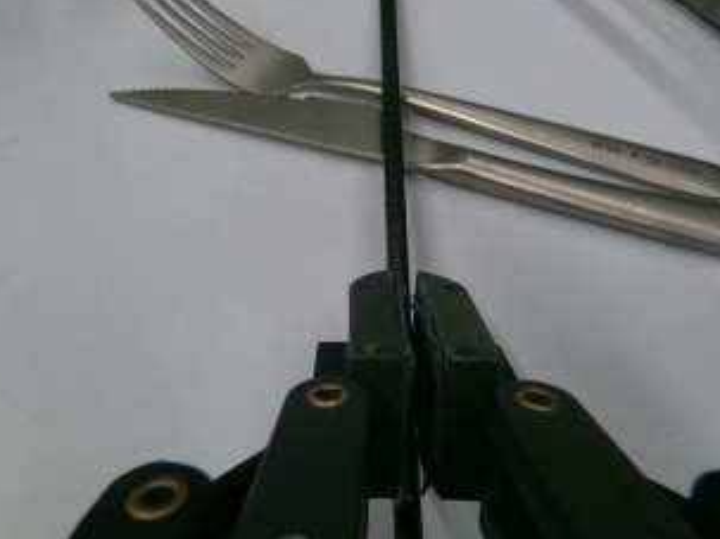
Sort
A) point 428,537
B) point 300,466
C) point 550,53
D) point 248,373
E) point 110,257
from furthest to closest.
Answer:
point 550,53
point 110,257
point 248,373
point 428,537
point 300,466

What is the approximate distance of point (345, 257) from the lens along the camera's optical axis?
139 millimetres

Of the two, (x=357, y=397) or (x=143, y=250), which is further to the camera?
(x=143, y=250)

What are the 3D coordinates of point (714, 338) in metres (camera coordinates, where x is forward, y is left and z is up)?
(0.119, -0.081, -0.016)

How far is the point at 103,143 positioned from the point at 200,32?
0.055 meters

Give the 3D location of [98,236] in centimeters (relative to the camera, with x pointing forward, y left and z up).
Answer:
(15.1, 7.7, 1.0)

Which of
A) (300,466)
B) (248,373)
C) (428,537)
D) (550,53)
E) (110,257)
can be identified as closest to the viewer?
(300,466)

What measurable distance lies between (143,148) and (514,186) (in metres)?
0.117

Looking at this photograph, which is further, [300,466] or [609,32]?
[609,32]

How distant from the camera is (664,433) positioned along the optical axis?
0.110m

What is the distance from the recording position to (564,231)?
0.452 feet

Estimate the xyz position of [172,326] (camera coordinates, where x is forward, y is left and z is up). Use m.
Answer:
(0.133, 0.049, -0.015)

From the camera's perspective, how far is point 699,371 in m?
0.116

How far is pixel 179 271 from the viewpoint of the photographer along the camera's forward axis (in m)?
0.142

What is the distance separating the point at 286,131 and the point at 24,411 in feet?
0.344

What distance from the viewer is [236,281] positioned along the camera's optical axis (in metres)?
0.138

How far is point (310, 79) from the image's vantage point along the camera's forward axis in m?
0.175

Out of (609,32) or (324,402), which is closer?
(324,402)

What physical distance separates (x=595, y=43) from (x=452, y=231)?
0.092 m

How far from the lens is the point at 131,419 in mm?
121

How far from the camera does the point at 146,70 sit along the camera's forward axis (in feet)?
0.622

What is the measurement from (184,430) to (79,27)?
0.179 m

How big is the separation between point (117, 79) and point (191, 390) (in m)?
0.128
